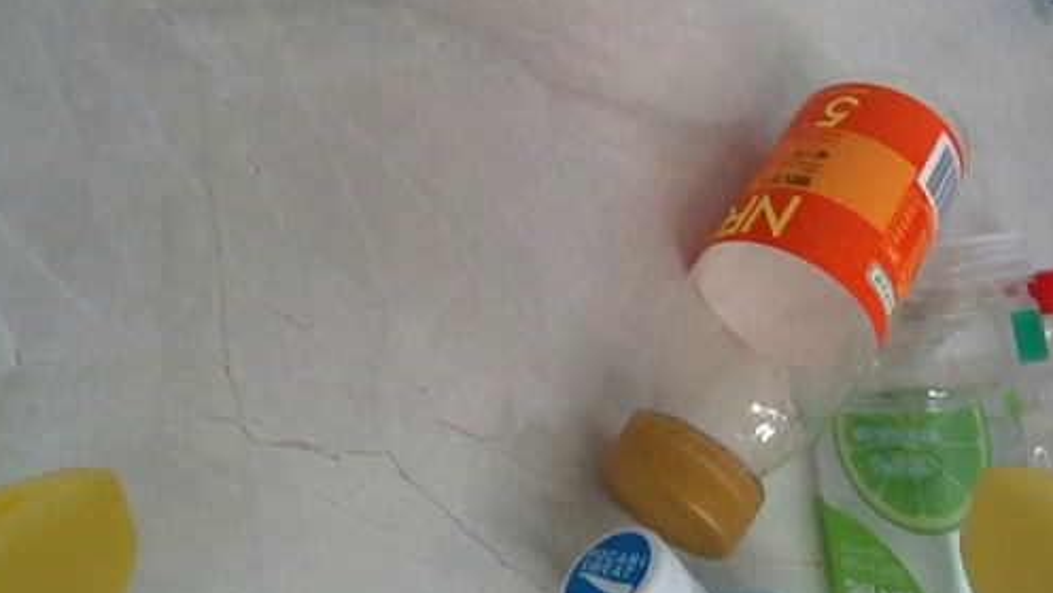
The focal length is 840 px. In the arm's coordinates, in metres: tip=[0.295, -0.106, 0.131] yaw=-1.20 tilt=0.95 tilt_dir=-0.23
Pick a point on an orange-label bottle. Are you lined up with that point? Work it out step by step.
Orange-label bottle: at (829, 228)
Where the gripper would land if lowered straight down: (222, 478)
Error right in the picture: about 0.142 m
Error up in the picture: about 0.064 m
Picture right, in the arm's axes = (cos(yaw), sin(yaw)) = (cos(-1.20), sin(-1.20)) = (0.362, -0.932)
Picture up, in the arm's axes = (-sin(yaw), cos(yaw)) = (0.932, 0.362)
Move = error right * picture right + error up * picture up = 0.142 * (0.362, -0.932) + 0.064 * (0.932, 0.362) = (0.111, -0.109) m
New position = tip + move = (0.295, -0.106) + (0.111, -0.109) = (0.406, -0.215) m
Length of the move = sqrt(0.111^2 + (-0.109)^2) = 0.156 m
Lined up (within 0.02 m)? 0.156 >= 0.02, so no
